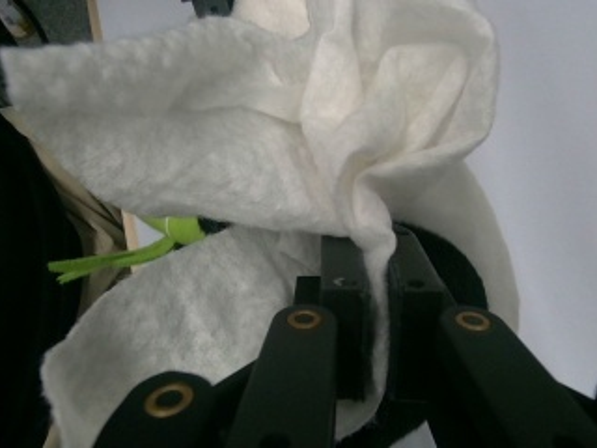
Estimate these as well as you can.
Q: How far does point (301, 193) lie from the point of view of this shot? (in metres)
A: Around 0.105 metres.
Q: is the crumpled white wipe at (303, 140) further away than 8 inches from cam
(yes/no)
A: No.
